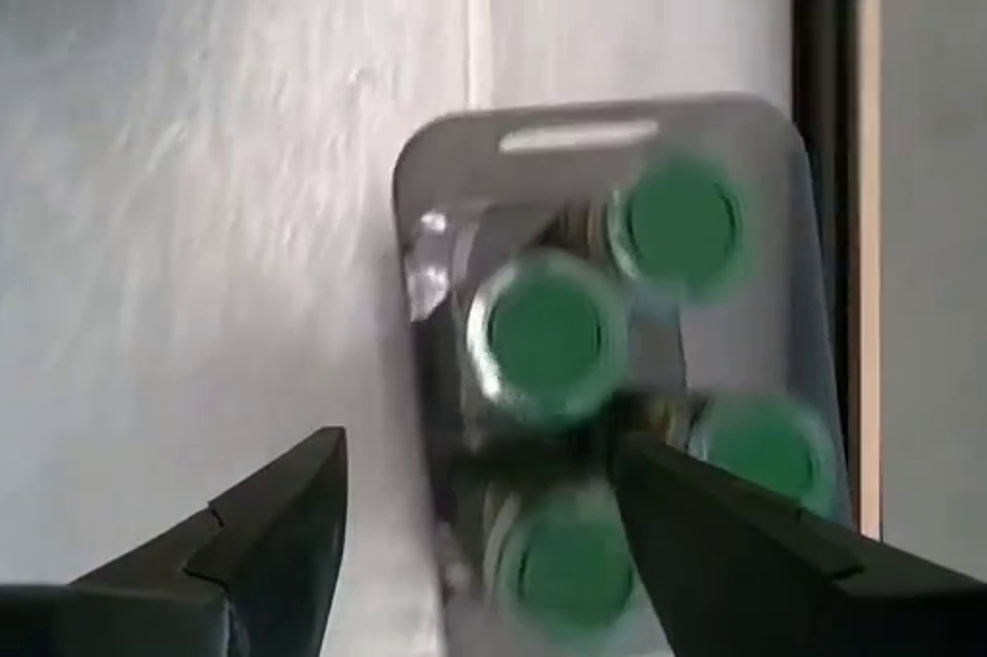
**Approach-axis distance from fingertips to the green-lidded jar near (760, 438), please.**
2.9 cm

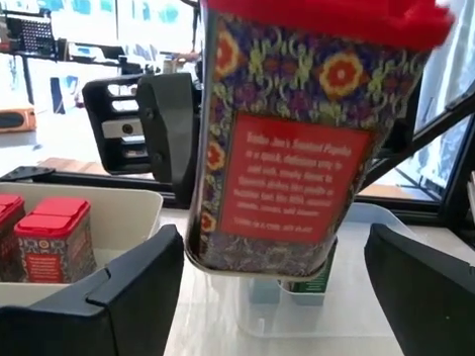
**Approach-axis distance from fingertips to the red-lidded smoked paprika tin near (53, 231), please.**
16.7 cm

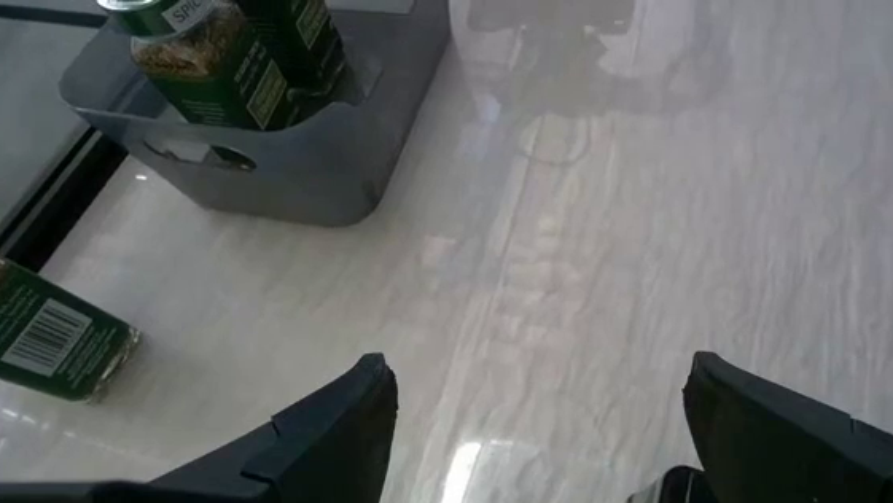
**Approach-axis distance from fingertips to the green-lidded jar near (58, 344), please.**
10.2 cm

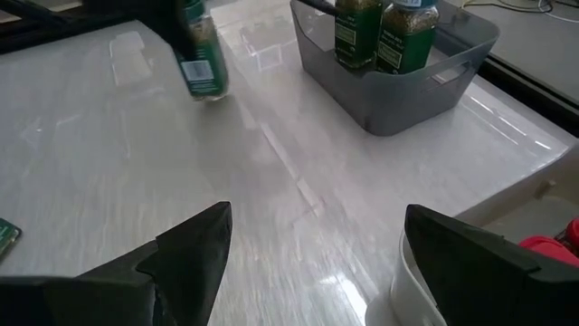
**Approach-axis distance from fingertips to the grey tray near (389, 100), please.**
17.2 cm

